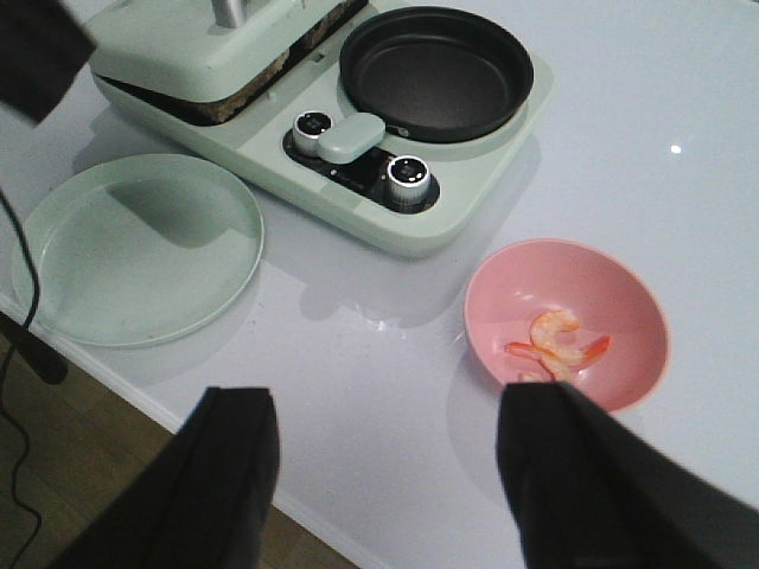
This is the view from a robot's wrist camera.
The width of the plate located at <146, 243> is 0.172m.
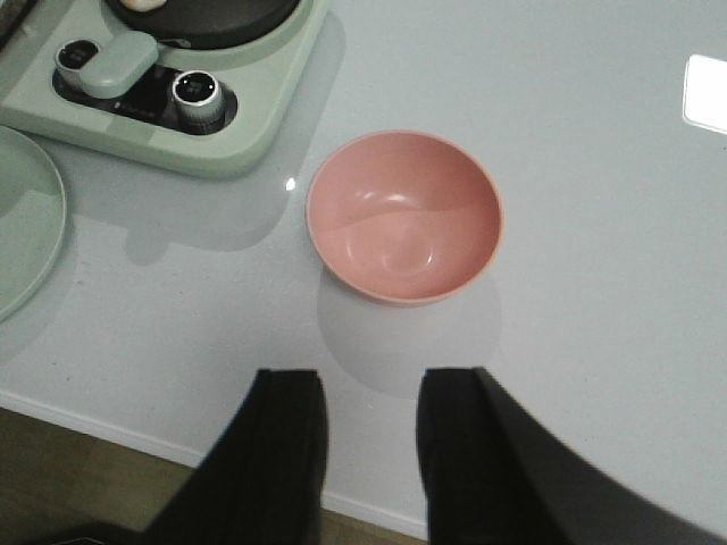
The width of the pink bowl is 0.135m.
